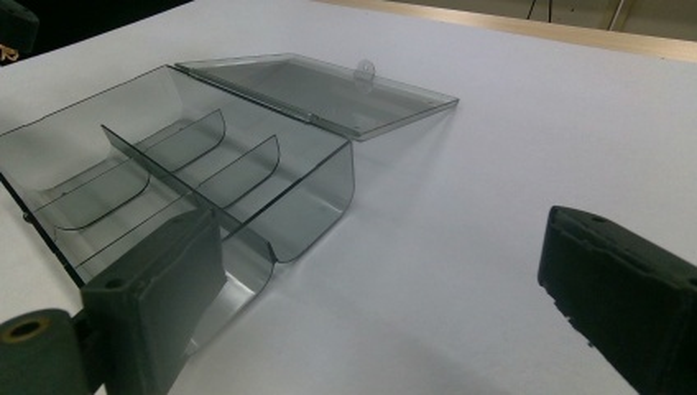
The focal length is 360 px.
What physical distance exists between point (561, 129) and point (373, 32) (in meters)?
0.23

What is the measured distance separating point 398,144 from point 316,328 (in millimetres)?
135

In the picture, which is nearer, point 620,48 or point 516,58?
point 516,58

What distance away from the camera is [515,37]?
13.46 inches

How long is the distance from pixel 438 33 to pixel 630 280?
0.35 metres

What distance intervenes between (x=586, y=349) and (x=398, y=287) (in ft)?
0.25

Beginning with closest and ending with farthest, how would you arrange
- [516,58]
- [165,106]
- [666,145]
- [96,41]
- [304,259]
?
1. [304,259]
2. [666,145]
3. [165,106]
4. [516,58]
5. [96,41]

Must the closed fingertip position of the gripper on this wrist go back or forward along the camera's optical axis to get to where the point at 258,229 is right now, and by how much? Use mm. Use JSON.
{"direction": "forward", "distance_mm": 36}

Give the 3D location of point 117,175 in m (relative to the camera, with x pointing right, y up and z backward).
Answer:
(-0.140, 0.013, -0.216)

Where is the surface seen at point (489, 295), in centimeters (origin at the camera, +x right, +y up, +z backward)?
(6.2, -4.3, -15.7)

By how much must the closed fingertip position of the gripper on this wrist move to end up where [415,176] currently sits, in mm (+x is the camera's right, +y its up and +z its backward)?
(32, 19, -104)

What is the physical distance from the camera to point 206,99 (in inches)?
9.90

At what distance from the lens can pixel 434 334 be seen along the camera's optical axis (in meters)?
0.15

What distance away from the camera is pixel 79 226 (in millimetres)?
208

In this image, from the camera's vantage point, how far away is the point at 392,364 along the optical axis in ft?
0.46

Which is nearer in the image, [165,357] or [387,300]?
[165,357]

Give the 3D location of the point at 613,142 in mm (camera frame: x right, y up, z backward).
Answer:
(165, 34, -220)

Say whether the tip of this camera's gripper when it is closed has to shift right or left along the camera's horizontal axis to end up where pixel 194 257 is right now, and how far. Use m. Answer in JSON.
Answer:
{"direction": "left", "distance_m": 0.040}

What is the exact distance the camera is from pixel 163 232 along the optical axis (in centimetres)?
7.3

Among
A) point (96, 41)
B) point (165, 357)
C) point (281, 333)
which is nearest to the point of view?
point (165, 357)

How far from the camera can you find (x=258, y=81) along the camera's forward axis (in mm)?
328

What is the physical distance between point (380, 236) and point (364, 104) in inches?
5.22

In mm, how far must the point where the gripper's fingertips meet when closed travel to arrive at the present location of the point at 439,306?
67

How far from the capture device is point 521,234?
178 mm

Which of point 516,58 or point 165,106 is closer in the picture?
point 165,106

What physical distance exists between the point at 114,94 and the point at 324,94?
0.499 feet

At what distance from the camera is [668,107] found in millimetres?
239
